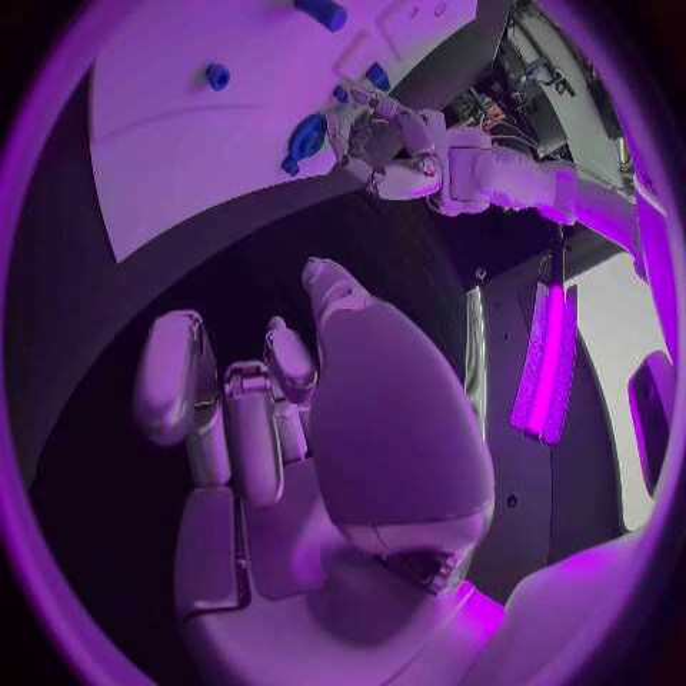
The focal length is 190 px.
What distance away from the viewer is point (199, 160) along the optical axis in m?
0.119

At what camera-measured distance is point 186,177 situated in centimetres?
12.1

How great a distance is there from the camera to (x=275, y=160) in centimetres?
20.6

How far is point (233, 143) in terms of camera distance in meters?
0.136

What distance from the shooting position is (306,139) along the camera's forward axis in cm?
19.9

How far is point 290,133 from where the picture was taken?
0.598 feet

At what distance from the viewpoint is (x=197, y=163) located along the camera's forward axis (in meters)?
0.120
